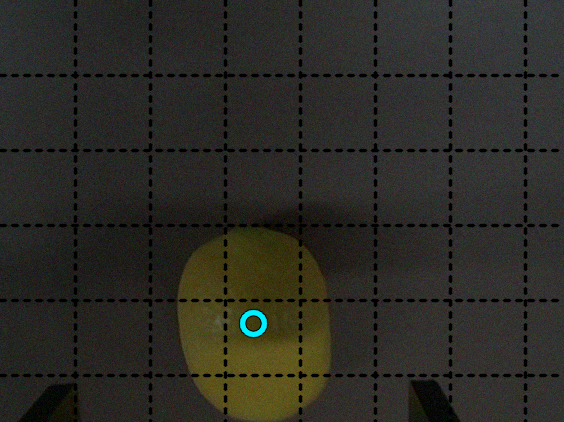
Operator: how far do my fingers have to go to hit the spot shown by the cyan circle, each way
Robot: 0.0 centimeters right, 0.3 centimeters up and 4.5 centimeters forward.
